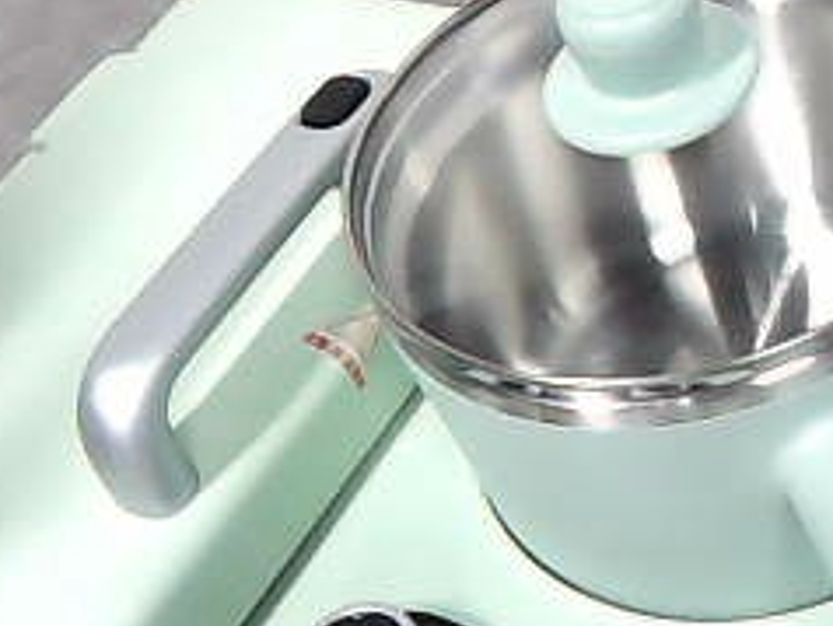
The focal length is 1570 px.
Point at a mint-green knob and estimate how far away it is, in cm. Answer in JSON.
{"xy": [656, 68], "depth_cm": 33.3}
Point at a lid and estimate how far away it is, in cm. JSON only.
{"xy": [701, 152], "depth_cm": 34.8}
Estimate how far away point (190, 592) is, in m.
0.41
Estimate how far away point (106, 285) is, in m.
0.47
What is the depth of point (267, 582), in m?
0.42
